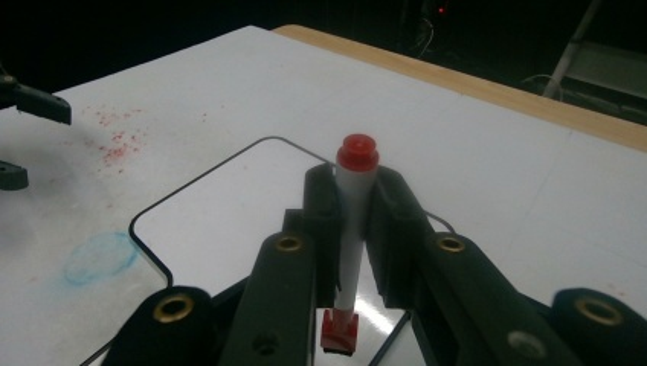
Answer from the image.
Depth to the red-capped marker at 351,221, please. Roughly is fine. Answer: 0.10 m
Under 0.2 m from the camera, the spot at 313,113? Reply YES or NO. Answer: NO
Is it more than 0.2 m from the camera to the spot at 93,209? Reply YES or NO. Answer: YES
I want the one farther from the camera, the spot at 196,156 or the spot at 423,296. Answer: the spot at 196,156
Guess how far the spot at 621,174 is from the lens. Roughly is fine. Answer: 0.29 m
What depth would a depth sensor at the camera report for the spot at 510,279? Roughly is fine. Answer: 0.22 m
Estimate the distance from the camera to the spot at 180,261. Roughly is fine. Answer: 0.23 m
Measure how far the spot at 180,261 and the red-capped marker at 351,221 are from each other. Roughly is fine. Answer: 0.17 m
